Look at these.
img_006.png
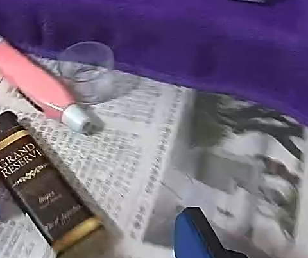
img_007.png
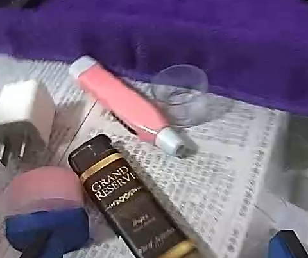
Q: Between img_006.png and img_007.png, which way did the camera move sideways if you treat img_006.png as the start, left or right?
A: left
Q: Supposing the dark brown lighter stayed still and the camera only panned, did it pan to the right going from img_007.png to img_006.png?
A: yes
